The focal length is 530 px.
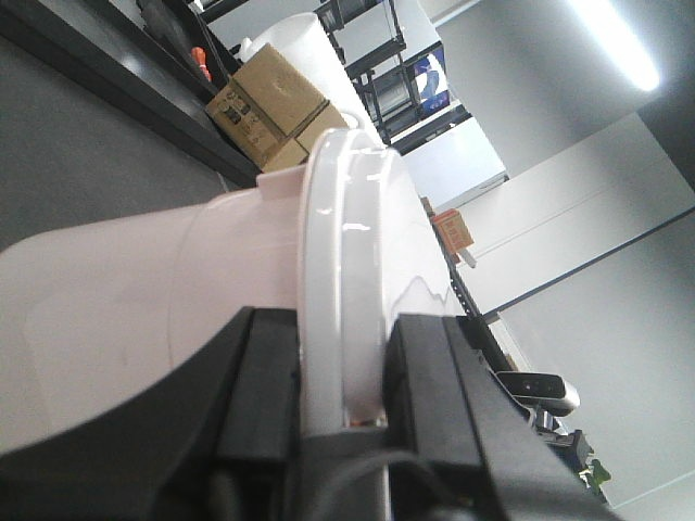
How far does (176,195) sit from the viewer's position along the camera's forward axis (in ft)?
3.436

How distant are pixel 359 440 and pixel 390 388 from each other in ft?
0.036

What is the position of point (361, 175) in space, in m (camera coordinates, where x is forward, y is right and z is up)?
(0.129, 0.006, 0.015)

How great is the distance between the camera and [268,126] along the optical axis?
4.456ft

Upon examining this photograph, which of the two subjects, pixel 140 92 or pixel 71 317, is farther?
pixel 140 92

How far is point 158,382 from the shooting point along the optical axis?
8.6 centimetres

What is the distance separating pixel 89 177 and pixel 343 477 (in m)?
0.780

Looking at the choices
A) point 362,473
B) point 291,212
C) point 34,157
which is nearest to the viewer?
point 362,473

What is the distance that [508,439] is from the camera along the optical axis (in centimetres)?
7.7

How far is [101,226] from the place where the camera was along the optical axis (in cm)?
19.3

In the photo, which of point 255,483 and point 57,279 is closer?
point 255,483

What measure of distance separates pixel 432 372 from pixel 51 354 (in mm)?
128

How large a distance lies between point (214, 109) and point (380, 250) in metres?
1.342

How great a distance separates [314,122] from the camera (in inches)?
52.81

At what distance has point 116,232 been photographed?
0.185 meters

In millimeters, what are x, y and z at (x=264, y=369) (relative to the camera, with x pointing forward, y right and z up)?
(93, -12, -23)

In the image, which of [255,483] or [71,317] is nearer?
[255,483]

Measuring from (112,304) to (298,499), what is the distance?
0.103 metres

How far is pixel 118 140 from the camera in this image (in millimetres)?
944

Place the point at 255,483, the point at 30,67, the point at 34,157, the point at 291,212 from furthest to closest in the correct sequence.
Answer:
the point at 30,67 > the point at 34,157 > the point at 291,212 > the point at 255,483

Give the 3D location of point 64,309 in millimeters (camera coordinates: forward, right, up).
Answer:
(171, -85, -23)

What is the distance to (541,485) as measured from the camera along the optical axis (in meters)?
0.067
